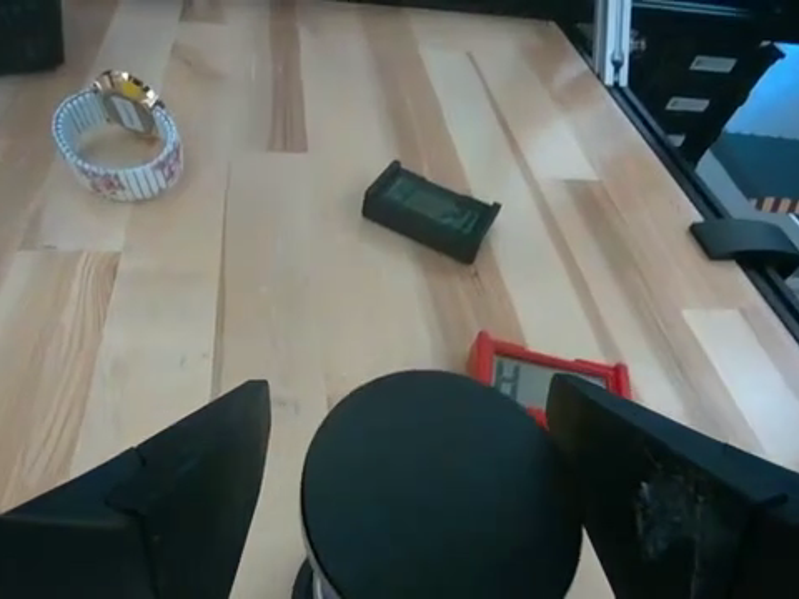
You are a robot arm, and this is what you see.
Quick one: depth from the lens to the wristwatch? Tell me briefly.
Roughly 272 millimetres from the viewpoint.
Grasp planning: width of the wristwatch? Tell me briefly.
54 millimetres
